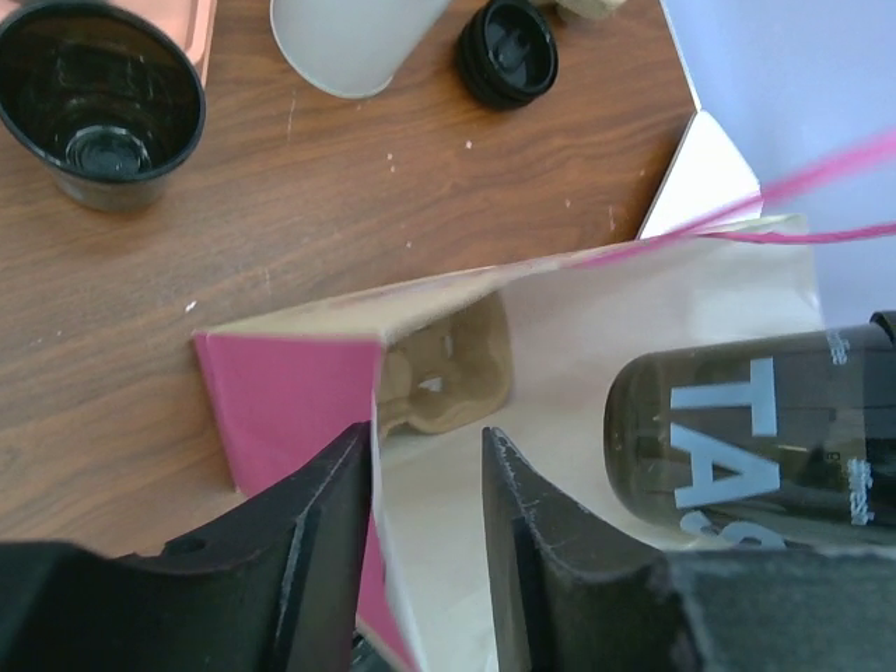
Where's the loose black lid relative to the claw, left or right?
Right.
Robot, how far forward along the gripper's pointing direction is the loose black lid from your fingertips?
432 mm.
